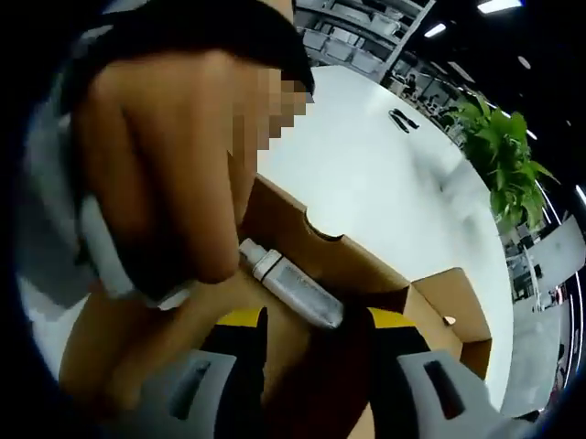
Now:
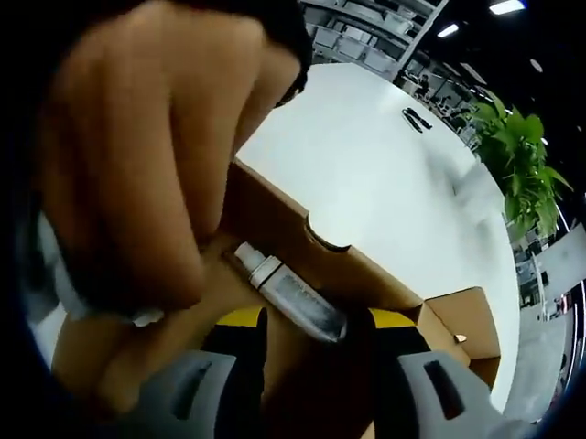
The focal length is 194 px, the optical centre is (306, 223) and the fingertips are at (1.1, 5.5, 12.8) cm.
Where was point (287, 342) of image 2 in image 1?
[288, 331]
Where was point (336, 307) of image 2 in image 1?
[333, 295]
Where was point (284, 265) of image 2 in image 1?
[284, 258]
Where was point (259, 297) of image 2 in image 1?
[262, 289]
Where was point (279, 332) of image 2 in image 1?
[280, 321]
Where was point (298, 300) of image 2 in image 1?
[298, 289]
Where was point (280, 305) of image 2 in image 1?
[281, 295]
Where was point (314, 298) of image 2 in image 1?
[313, 286]
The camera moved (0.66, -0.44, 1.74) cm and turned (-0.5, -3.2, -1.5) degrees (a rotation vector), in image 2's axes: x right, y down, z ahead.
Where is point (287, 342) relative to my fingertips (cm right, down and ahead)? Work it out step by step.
Same point in image 1: (288, 331)
Lens distortion: too large to triangulate
Depth ≈ 13.6 cm
Right of the camera ≈ -1.5 cm
Down from the camera ≈ 9.8 cm
Offset = (right, down, depth) - fingertips = (-1.5, 9.8, 13.6) - (1.1, 5.5, 12.8) = (-2.6, 4.3, 0.8) cm
Between the fingers? no
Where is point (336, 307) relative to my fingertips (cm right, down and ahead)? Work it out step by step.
Same point in image 1: (333, 295)
Lens distortion: too large to triangulate
Depth ≈ 14.2 cm
Right of the camera ≈ 2.4 cm
Down from the camera ≈ 6.7 cm
Offset = (right, down, depth) - fingertips = (2.4, 6.7, 14.2) - (1.1, 5.5, 12.8) = (1.3, 1.2, 1.4) cm
Between the fingers? maybe
